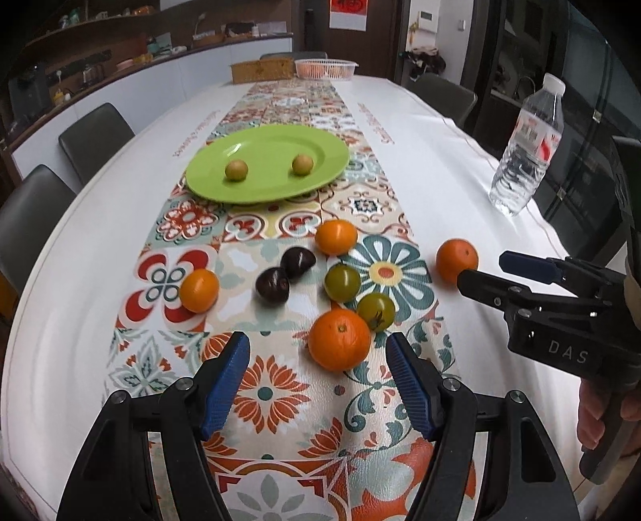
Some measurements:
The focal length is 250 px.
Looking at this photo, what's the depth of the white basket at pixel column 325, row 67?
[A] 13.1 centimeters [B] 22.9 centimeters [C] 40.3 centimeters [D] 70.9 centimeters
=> D
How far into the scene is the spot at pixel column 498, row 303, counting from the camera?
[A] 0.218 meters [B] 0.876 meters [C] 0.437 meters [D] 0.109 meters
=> D
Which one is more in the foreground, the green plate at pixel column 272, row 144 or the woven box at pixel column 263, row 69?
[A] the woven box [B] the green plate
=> B
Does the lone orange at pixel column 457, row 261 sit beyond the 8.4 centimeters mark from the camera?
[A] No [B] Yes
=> B
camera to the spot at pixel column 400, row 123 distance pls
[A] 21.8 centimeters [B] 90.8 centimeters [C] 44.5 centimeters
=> C
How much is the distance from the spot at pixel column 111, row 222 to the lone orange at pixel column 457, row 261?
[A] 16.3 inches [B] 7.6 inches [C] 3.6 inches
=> A
